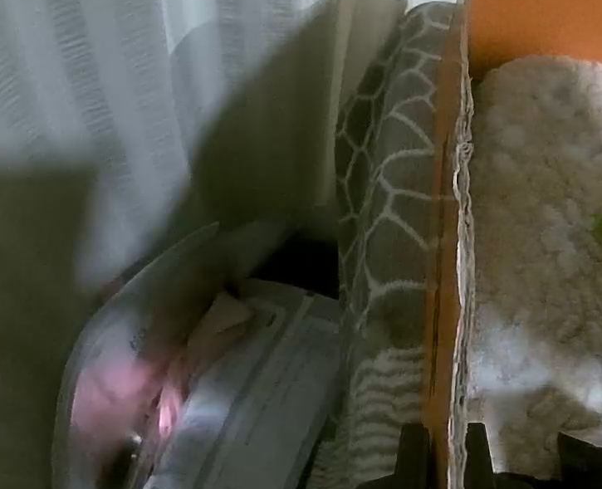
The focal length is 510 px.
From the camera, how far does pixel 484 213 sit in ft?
0.55

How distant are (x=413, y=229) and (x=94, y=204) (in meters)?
0.22

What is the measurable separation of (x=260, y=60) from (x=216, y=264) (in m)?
0.21

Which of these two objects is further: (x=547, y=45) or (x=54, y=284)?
(x=54, y=284)

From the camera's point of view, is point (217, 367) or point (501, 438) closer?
point (501, 438)

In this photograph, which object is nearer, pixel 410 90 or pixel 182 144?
pixel 410 90

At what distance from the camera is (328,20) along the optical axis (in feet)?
1.09

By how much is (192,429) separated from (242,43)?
0.33 metres

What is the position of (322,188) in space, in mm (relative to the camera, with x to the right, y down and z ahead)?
(19, -53, 481)

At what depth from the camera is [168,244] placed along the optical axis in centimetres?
39.6

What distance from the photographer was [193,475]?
1.406 ft

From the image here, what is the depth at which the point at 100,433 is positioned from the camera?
39.3cm

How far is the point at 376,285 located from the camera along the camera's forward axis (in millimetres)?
178

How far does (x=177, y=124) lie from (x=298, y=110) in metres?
0.12

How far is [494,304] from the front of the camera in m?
0.15

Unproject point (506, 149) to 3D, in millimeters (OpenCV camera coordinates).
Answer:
(76, -38, 180)

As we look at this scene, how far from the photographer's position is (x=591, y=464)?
0.11 metres

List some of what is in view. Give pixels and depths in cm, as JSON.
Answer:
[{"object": "white curtain", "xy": [31, 66], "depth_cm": 21.6}, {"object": "fleecy cream fabric", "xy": [562, 241], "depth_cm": 16.2}]
